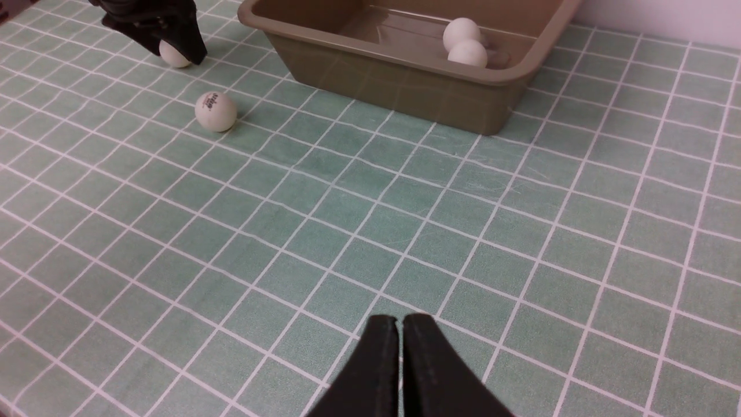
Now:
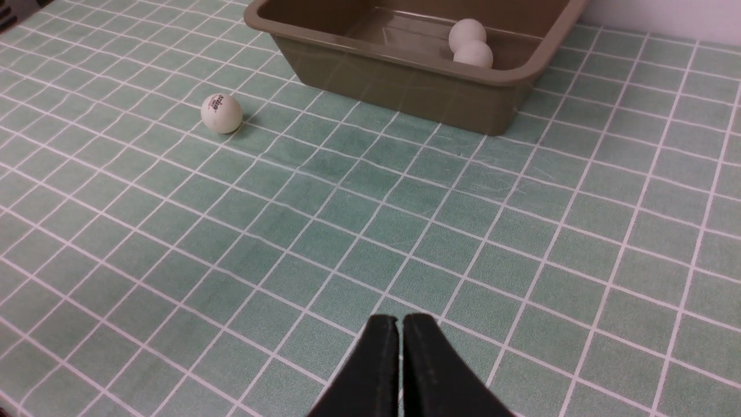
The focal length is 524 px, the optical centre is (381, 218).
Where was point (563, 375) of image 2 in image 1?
[557, 374]
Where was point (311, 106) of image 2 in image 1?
[306, 105]
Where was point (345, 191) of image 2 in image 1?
[340, 190]
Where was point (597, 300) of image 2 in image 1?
[591, 299]
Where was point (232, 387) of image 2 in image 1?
[227, 386]
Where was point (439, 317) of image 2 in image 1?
[435, 317]
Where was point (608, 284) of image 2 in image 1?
[602, 283]
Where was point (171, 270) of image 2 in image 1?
[164, 269]
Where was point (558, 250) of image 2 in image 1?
[553, 250]
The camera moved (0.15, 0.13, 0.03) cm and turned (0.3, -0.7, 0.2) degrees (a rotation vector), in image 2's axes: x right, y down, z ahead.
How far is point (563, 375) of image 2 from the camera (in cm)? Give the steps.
Match in image 1: (557, 374)
Lens distortion: small
Corrected for the turn = (557, 374) rotated by (-0.3, 0.7, -0.2) degrees = (565, 377)
Disparity in x = 565 - 563 = 2 px, too small to triangulate
Depth by eye ≈ 35.1 cm
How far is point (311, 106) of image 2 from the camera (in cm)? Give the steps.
Match in image 1: (306, 105)
Lens distortion: small
Corrected for the turn = (306, 105) rotated by (-0.3, 0.7, -0.2) degrees = (312, 108)
Disparity in y = 108 - 106 = 2 px, too small to triangulate
Depth by eye ≈ 57.8 cm
